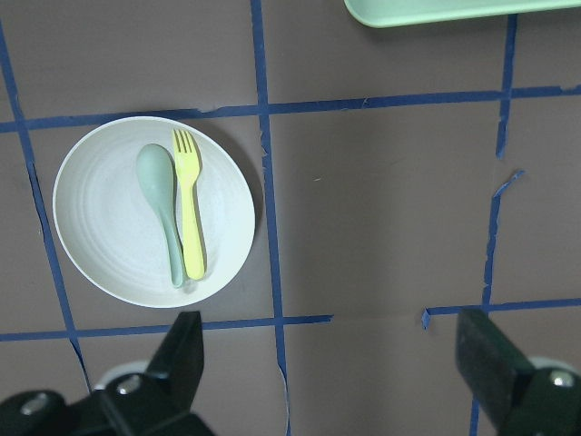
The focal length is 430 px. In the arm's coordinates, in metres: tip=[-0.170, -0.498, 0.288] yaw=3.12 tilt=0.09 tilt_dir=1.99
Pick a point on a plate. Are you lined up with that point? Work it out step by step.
Plate: pixel (110, 232)
Spot straight below the gripper: (304, 174)
Error right in the image ≈ -0.206 m
Error up in the image ≈ -0.055 m
Image right, in the arm's axes = (cos(yaw), sin(yaw)) = (cos(3.12), sin(3.12)) = (-1.000, 0.022)
Image up, in the arm's axes = (-sin(yaw), cos(yaw)) = (-0.022, -1.000)
Move = error right × image right + error up × image up = -0.206 × (-1.000, 0.022) + (-0.055) × (-0.022, -1.000) = (0.207, 0.050) m
Target = tip + move = (-0.170, -0.498) + (0.207, 0.050) = (0.037, -0.448) m
Distance to move = √(0.207² + 0.050²) = 0.213 m
Lined up (within 0.02 m)? 0.213 ≥ 0.02, so no
